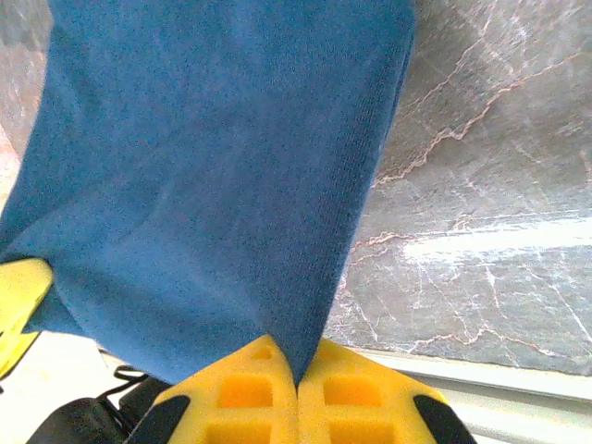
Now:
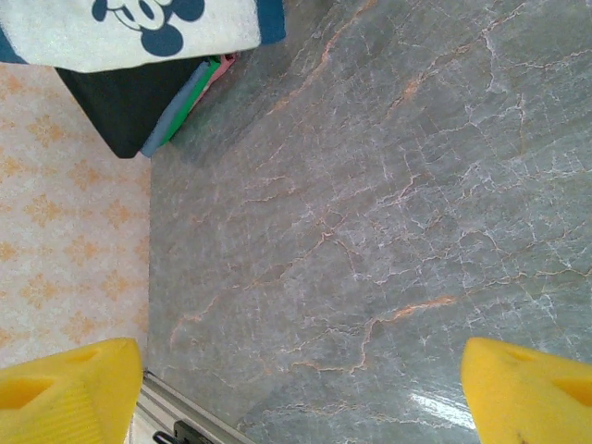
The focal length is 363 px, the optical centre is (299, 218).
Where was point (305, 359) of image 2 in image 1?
hidden
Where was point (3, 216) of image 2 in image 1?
out of view
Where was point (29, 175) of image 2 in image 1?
out of view
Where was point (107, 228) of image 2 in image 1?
out of view
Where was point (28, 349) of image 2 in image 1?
out of view
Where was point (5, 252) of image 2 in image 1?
out of view
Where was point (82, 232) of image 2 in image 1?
out of view
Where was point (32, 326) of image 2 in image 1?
out of view
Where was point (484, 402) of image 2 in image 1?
on the gripper
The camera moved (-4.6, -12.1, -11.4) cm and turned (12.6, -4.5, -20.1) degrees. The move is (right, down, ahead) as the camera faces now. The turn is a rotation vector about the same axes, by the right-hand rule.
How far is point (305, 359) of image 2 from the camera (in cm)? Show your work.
Match in image 1: hidden, so can't triangulate
Depth by eye ≈ 36.6 cm
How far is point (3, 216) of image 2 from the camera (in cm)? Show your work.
Match in image 1: out of view, so can't triangulate
Depth by eye ≈ 59.1 cm
